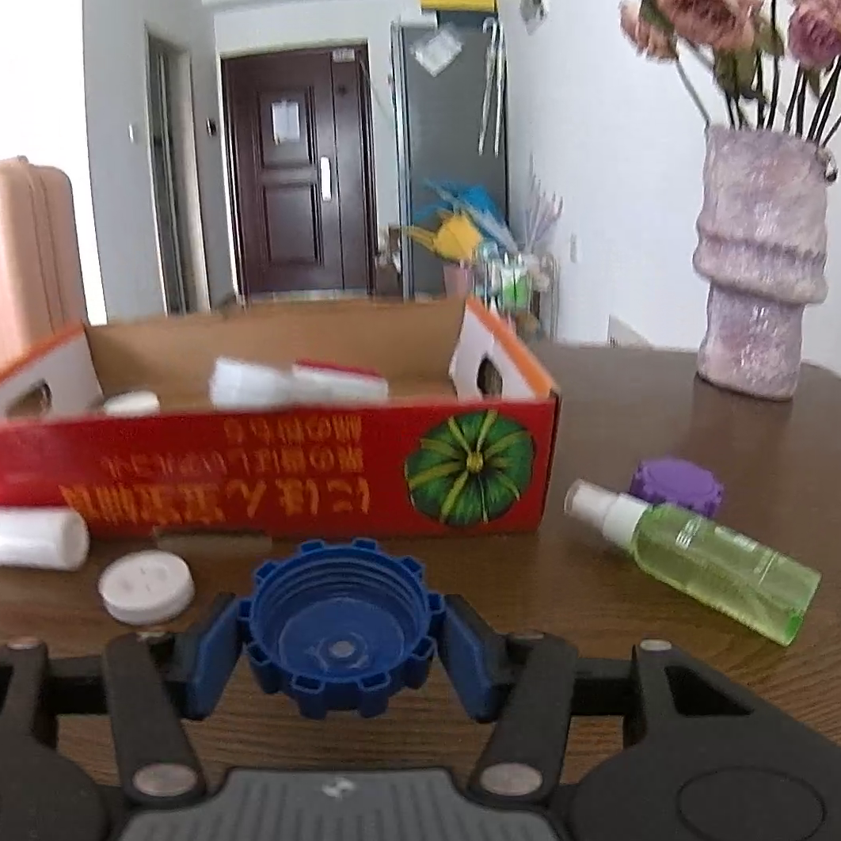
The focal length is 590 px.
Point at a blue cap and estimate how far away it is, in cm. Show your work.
Pixel: (340, 623)
Opposite edges: (243, 632), (439, 626)
Size in the image = √((439 - 243)² + (632 - 626)²) = 196 px
Physical size ≈ 4.4 cm
Depth = focal length × physical size / size in the image = 590 × 4.4 / 196 = 13.2 cm
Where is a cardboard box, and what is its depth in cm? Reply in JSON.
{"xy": [458, 451], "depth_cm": 25.7}
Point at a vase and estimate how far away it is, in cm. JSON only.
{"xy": [762, 223], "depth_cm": 36.8}
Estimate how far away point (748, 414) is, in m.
0.41
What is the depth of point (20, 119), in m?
2.23
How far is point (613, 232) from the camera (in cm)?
133.6
